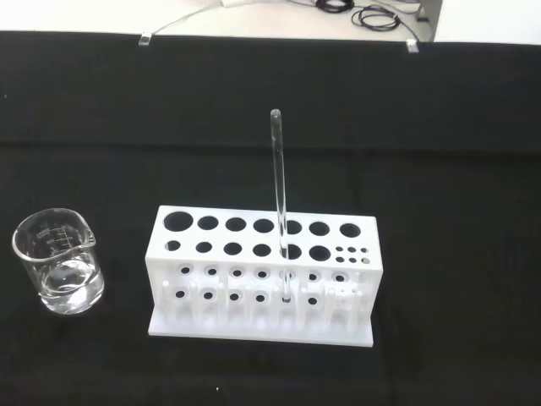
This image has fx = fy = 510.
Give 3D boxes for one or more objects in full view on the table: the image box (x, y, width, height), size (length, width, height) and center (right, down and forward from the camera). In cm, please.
- white test tube rack: [145, 206, 238, 141], [22.6, 9.7, 9.0], [-0.6, 7.6, 53.5] cm
- clear glass beaker: [12, 208, 92, 107], [6.5, 6.4, 9.7], [-21.2, 6.3, 53.4] cm

